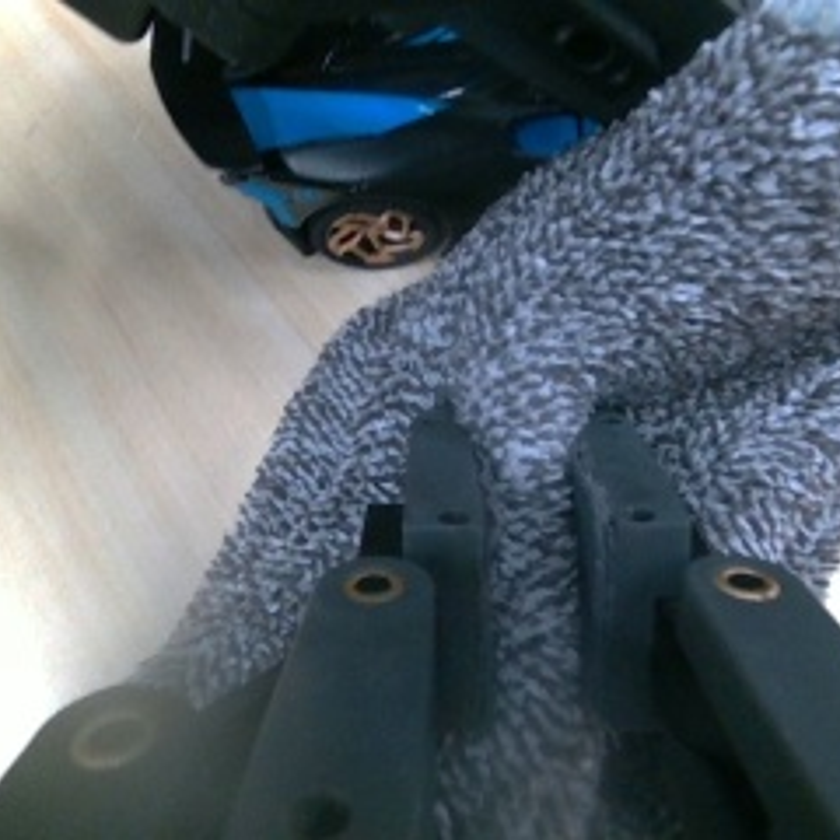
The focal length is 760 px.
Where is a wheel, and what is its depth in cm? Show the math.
Location: (372, 232)
Edges: (309, 232), (446, 232)
Size in pixels = 446 − 309 = 137 px
Physical size ≈ 2.3 cm
Depth = focal length × physical size ÷ size in pixels = 760 × 2.3 ÷ 137 = 12.8 cm
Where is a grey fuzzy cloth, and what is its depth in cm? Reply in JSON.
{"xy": [803, 253], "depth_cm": 7.9}
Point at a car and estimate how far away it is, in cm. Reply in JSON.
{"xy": [372, 113], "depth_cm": 11.5}
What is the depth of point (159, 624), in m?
0.12
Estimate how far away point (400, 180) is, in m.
0.12
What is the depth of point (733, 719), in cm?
5.8
